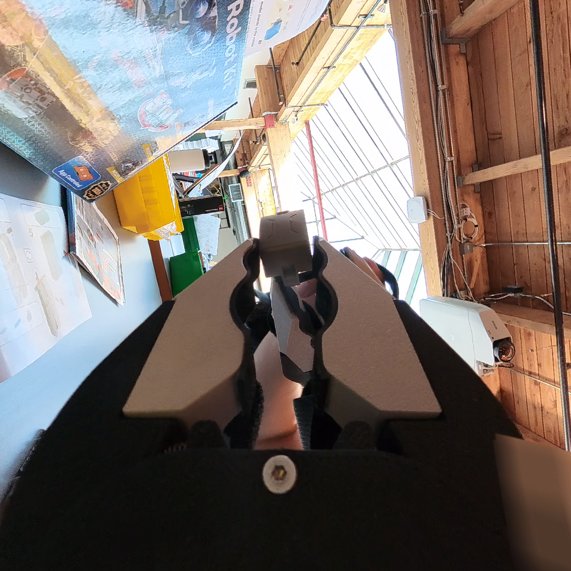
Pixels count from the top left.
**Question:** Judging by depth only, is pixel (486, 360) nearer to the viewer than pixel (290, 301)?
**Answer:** No.

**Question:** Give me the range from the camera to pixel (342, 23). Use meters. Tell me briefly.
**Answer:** I'd estimate 3.71 m.

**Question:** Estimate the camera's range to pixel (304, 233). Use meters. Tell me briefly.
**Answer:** Roughly 0.13 m from the viewpoint.

